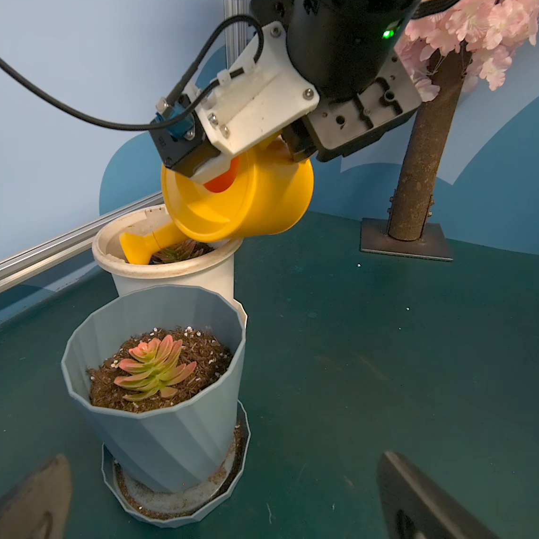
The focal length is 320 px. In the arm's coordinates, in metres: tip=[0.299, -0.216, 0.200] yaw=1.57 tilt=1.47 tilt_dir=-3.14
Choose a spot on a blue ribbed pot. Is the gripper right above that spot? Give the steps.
Blue ribbed pot: at (170, 438)
Spot straight below the gripper: below the image
Offset right in the image ≈ -0.039 m
Offset up in the image ≈ 0.063 m
Image right, in the arm's axes = (cos(yaw), sin(yaw)) = (cos(1.57), sin(1.57)) = (0.001, 1.000)
Image up, in the arm's axes = (-sin(yaw), cos(yaw)) = (-1.000, 0.001)
Move = offset right × image right + offset up × image up = -0.039 × (0.001, 1.000) + 0.063 × (-1.000, 0.001) = (-0.063, -0.039) m
New position = tip + move = (0.299, -0.216) + (-0.063, -0.039) = (0.236, -0.255) m
Length of the move = √((-0.063)² + (-0.039)²) = 0.074 m
Lined up (within 0.02 m)? 0.074 ≥ 0.02, so no
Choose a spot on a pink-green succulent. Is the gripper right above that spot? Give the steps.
Pink-green succulent: at (155, 372)
Spot straight below the gripper: below the image
Offset right in the image ≈ -0.059 m
Offset up in the image ≈ 0.119 m
Image right, in the arm's axes = (cos(yaw), sin(yaw)) = (cos(1.57), sin(1.57)) = (0.001, 1.000)
Image up, in the arm's axes = (-sin(yaw), cos(yaw)) = (-1.000, 0.001)
Move = offset right × image right + offset up × image up = -0.059 × (0.001, 1.000) + 0.119 × (-1.000, 0.001) = (-0.119, -0.059) m
New position = tip + move = (0.299, -0.216) + (-0.119, -0.059) = (0.180, -0.275) m
Length of the move = √((-0.119)² + (-0.059)²) = 0.133 m
Lined up (within 0.02 m)? 0.133 ≥ 0.02, so no
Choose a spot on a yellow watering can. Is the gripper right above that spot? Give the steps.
Yellow watering can: at (248, 201)
Spot straight below the gripper: below the image
Offset right in the image ≈ 0.019 m
Offset up in the image ≈ 0.166 m
Image right, in the arm's axes = (cos(yaw), sin(yaw)) = (cos(1.57), sin(1.57)) = (0.001, 1.000)
Image up, in the arm's axes = (-sin(yaw), cos(yaw)) = (-1.000, 0.001)
Move = offset right × image right + offset up × image up = 0.019 × (0.001, 1.000) + 0.166 × (-1.000, 0.001) = (-0.166, 0.019) m
New position = tip + move = (0.299, -0.216) + (-0.166, 0.019) = (0.133, -0.197) m
Length of the move = √((-0.166)² + 0.019²) = 0.167 m
Lined up (within 0.02 m)? 0.167 ≥ 0.02, so no
